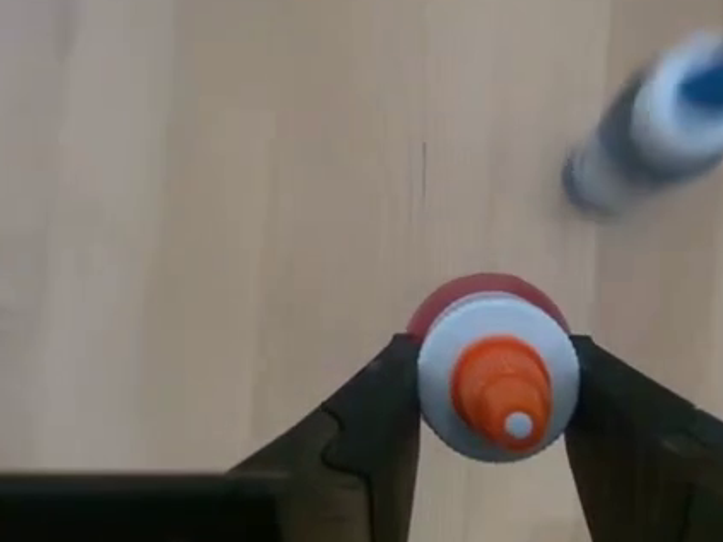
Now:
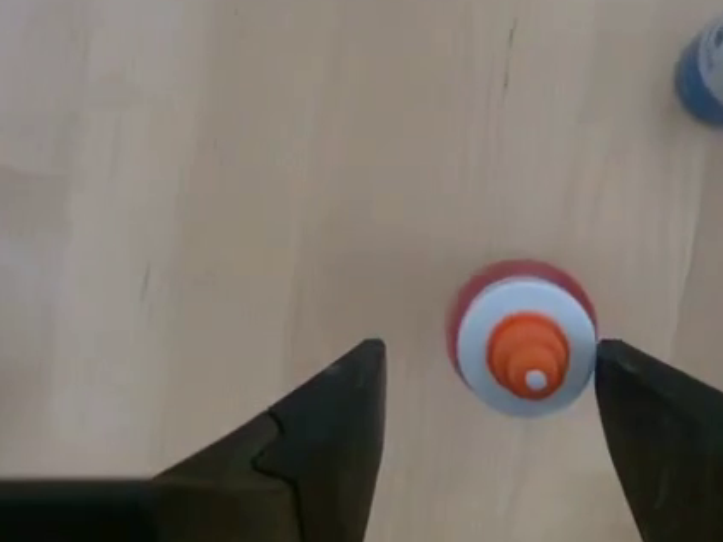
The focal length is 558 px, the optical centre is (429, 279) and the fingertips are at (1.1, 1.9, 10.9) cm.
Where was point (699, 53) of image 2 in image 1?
[574, 164]
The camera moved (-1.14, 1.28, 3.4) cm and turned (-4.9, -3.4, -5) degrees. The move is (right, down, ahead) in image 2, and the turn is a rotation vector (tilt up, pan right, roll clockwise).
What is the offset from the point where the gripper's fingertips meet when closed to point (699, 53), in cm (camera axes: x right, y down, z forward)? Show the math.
In image 1: (574, 164)
Lens distortion: small
With the camera's turn undone = (574, 164) rotated by (4.9, 3.4, 5) degrees = (625, 126)
Parallax in x = 625 - 699 = -74 px
Pixels from centre = 625 - 429 = 196 px
Depth = (focal length * move right - pixels from centre * move ahead) / parallax = (558 * (-1.14) - 196 * 3.4) / (-74) = (-636.12 - 666.4) / (-74) = -1302.52 / (-74) = 17.6 cm
Right of the camera = (x - centre x) * depth / focal length = (699 - 429) * 17.6 / 558 = 8.5 cm
Down from the camera = (y - centre y) * depth / focal length = (53 - 279) * 17.6 / 558 = -7.1 cm
Offset = (right, down, depth) - fingertips = (8.5, -7.1, 17.6) - (1.1, 1.9, 10.9) = (7.4, -9.0, 6.7) cm
Between the fingers? no
